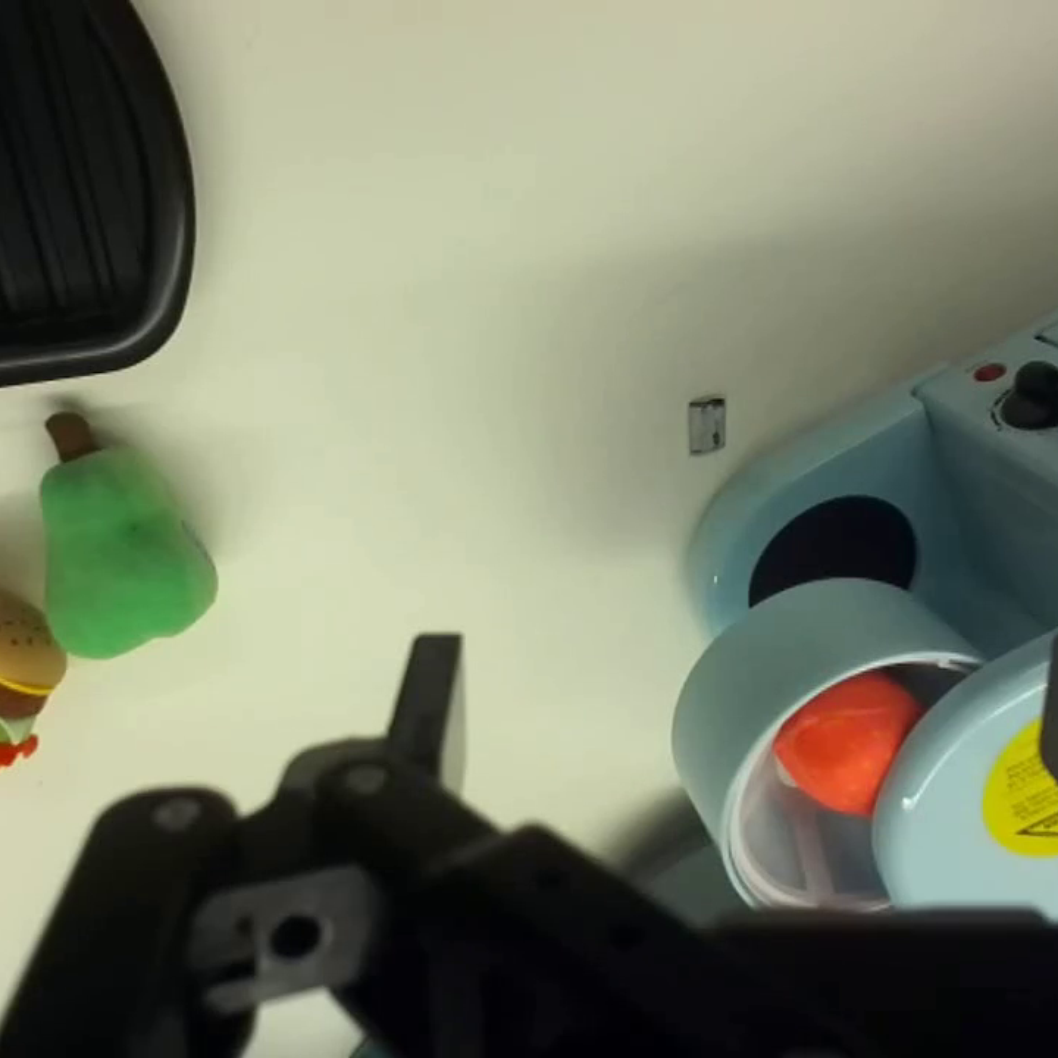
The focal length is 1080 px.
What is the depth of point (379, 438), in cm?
46.6
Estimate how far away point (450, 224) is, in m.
0.433
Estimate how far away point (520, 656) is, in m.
0.535
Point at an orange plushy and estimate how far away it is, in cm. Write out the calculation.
Position in the image: (848, 744)
Edges: (796, 711), (893, 759)
Apparent size = √((893 - 796)² + (759 - 711)²) = 108 px
True size ≈ 3.5 cm
Distance = focal length · true size / apparent size = 1080 · 3.5 / 108 = 35.0 cm
